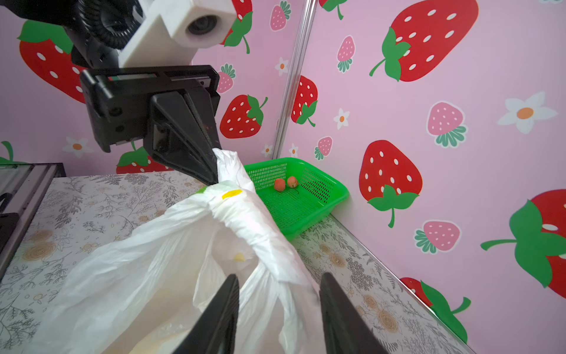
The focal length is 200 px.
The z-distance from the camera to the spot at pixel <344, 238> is 58.9 cm.
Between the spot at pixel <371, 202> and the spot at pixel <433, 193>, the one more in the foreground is the spot at pixel <433, 193>.
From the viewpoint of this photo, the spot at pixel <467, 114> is 40.9 cm away.
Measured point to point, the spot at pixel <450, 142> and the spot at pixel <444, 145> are 1.2 cm apart.
